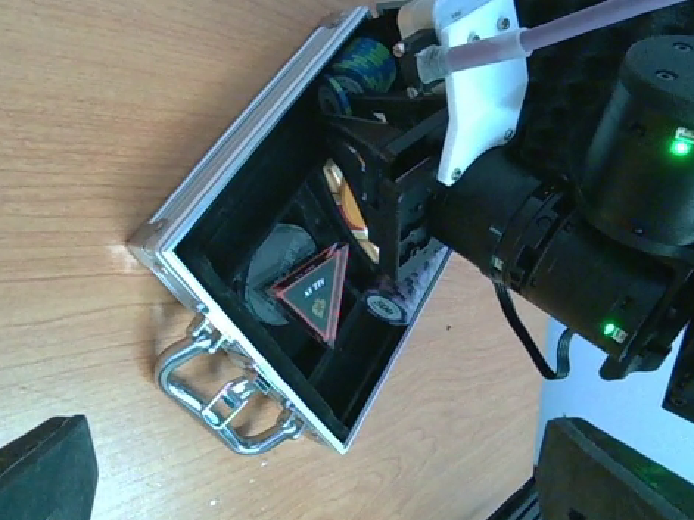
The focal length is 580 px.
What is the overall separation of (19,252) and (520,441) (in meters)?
0.666

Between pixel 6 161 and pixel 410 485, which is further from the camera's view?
pixel 410 485

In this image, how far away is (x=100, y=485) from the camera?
0.280 meters

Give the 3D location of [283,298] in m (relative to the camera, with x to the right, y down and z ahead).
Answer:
(-0.037, 0.022, 0.338)

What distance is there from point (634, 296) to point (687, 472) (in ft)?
2.193

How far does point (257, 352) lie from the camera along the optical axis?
12.00 inches

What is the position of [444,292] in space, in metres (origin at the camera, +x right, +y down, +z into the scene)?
(0.089, 0.030, 0.540)

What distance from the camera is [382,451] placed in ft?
1.596

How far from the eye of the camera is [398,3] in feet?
1.107

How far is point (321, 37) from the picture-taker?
1.127 ft

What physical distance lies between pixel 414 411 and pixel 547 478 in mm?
440

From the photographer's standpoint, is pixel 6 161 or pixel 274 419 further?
pixel 274 419

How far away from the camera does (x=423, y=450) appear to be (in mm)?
544

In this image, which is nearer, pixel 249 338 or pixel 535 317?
pixel 249 338

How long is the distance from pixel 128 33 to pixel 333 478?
335 mm

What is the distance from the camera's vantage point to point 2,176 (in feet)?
0.743

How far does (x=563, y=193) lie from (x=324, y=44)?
0.163m

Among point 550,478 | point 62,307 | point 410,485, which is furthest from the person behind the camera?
point 410,485

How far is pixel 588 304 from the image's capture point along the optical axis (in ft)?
0.787

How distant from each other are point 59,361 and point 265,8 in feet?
0.729

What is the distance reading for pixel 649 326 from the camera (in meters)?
0.231

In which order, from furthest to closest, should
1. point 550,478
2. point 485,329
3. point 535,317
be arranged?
point 535,317, point 485,329, point 550,478

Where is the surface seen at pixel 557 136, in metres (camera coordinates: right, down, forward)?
(0.127, -0.075, 0.355)
